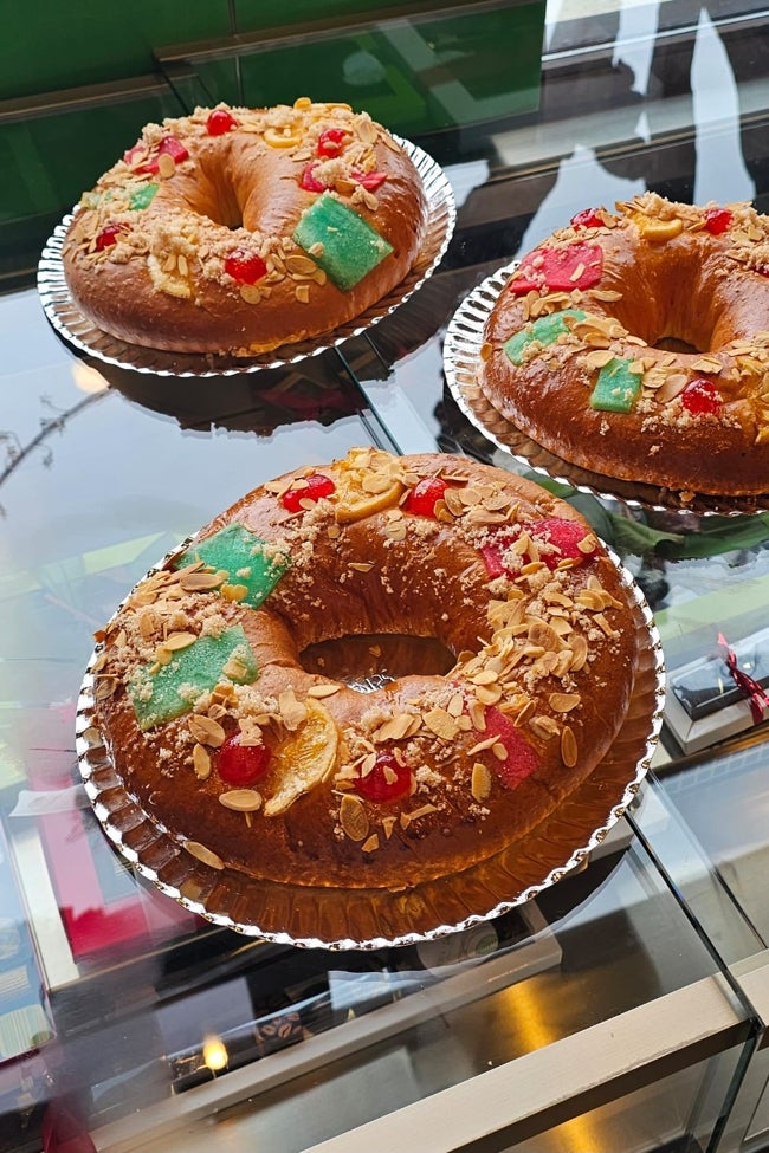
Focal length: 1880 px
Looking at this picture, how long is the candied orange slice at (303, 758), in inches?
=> I'd guess 2.4 inches.
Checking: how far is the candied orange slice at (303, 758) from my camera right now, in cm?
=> Roughly 94.1 centimeters.
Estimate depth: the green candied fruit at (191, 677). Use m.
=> Roughly 0.973 meters.
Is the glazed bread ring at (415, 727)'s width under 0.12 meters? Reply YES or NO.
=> NO.
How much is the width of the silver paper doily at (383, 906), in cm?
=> Probably around 25.4 centimeters.
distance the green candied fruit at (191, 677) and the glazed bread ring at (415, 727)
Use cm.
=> Around 12.2 centimeters.
